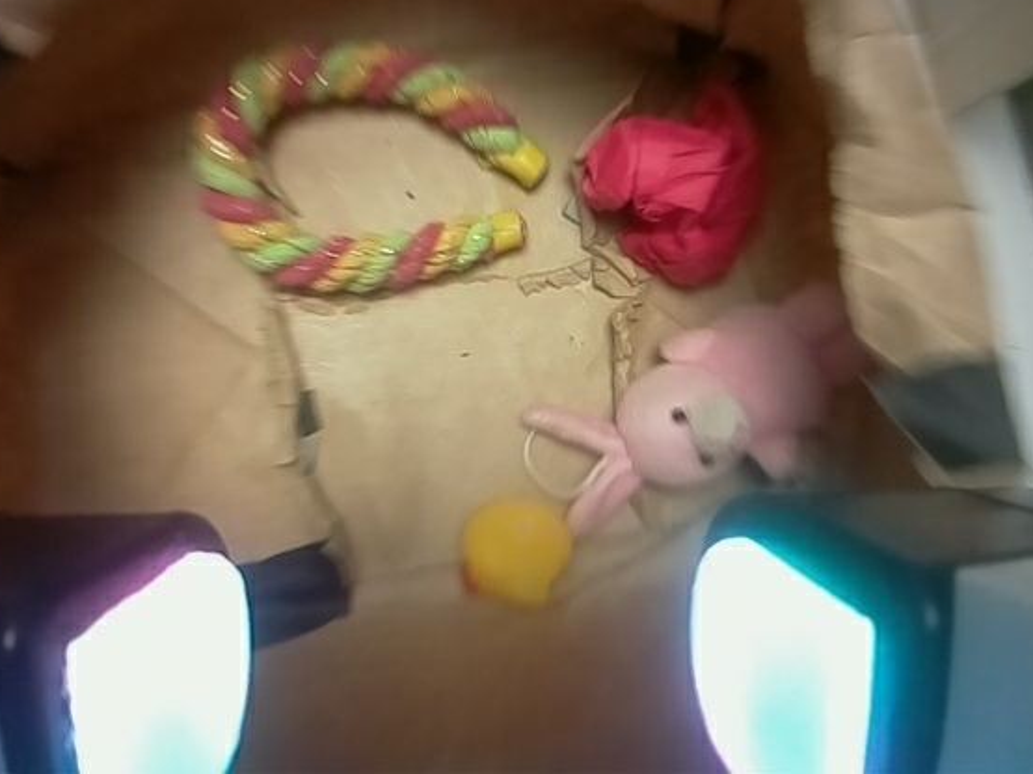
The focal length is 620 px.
**Question:** Which is nearer the right edge of the frame, the yellow duck or the pink plush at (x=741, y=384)?
**Answer:** The pink plush

**Question:** If someone meant to list the pink plush and the yellow duck from left to right but mistakenly went right to left, which would they name first, the pink plush or the yellow duck?
**Answer:** The pink plush

